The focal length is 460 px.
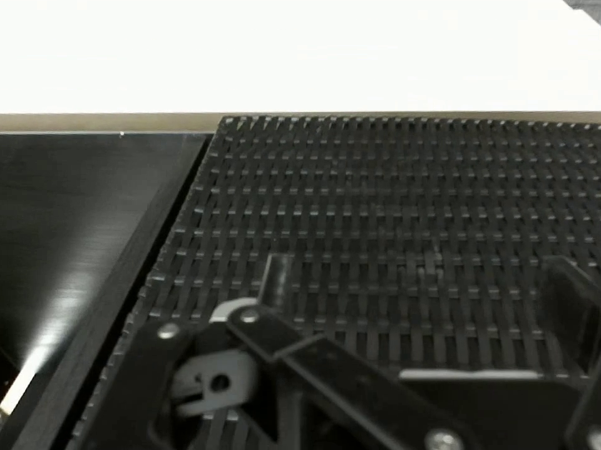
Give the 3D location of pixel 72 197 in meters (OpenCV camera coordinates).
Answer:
(-0.224, -0.027, 0.470)

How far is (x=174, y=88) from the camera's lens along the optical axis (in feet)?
1.457

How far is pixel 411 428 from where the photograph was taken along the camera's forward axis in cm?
7.1

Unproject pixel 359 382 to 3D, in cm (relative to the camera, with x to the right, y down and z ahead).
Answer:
(1.1, 2.9, 8.5)

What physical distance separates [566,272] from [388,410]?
3.71 inches

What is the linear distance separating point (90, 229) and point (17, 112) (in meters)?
0.130

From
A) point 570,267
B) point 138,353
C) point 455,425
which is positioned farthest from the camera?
point 570,267

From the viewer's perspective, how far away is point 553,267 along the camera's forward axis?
14.6 cm

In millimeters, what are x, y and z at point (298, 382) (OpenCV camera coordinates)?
(0, 30, 89)

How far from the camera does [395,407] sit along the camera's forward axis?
7.6cm

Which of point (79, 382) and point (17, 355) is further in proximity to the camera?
point (17, 355)

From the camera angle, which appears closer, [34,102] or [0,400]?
[34,102]

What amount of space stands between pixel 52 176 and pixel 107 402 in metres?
0.425

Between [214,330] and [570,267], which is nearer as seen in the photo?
[214,330]

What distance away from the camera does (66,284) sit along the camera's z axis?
56.3 cm

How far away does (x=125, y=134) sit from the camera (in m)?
0.419

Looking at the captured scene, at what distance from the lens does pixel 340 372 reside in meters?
0.088

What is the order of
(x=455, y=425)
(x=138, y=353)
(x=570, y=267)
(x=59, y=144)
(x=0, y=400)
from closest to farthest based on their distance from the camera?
(x=455, y=425) → (x=138, y=353) → (x=570, y=267) → (x=59, y=144) → (x=0, y=400)

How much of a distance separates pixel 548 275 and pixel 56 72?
18.36 inches

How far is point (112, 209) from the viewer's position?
47.4 cm

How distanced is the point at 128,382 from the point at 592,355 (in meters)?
0.121

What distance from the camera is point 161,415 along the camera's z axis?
0.278ft
